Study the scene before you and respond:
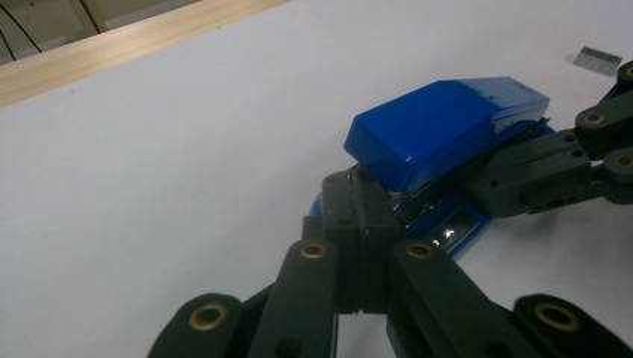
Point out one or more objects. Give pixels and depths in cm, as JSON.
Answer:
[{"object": "strip", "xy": [596, 58], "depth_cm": 21.7}, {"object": "stapler", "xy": [448, 127], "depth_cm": 9.3}]

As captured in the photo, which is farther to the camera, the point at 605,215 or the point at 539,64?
the point at 539,64

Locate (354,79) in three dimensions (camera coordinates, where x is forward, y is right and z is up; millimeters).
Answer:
(211, 25, 65)

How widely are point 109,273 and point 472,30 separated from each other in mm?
285

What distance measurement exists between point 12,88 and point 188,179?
191 millimetres

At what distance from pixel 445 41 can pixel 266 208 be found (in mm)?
191

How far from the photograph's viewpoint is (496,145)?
4.71 inches

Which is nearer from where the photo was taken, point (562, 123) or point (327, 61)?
point (562, 123)

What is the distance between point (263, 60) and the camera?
0.734ft

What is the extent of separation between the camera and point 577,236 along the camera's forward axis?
0.142m

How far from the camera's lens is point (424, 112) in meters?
0.096

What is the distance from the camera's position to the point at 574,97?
0.201 meters

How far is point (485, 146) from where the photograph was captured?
111 mm

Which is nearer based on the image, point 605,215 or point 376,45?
point 605,215

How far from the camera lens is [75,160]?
167 millimetres

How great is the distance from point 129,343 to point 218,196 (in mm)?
68

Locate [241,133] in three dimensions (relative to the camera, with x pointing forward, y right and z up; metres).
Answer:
(0.180, -0.042, 0.025)

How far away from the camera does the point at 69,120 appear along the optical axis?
186 millimetres
